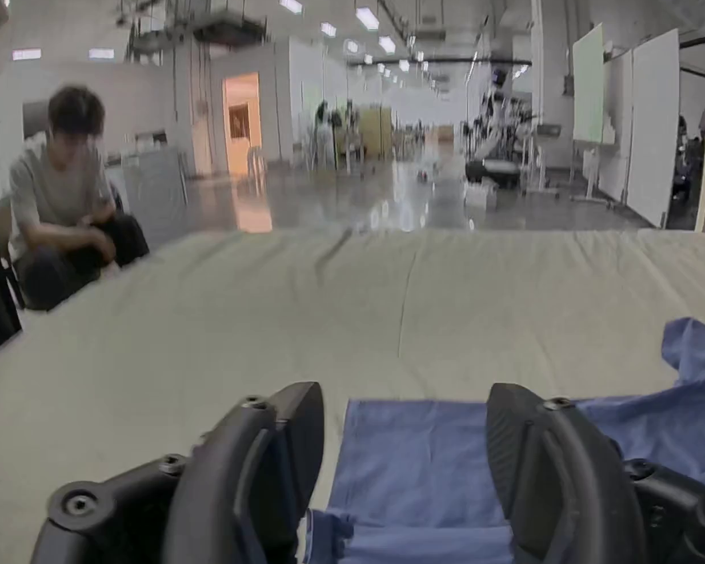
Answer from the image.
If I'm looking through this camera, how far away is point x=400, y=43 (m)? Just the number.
5.70

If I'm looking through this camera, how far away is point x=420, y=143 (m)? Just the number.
6.04

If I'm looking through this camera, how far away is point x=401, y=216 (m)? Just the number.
3.02

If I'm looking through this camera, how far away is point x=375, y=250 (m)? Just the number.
0.83

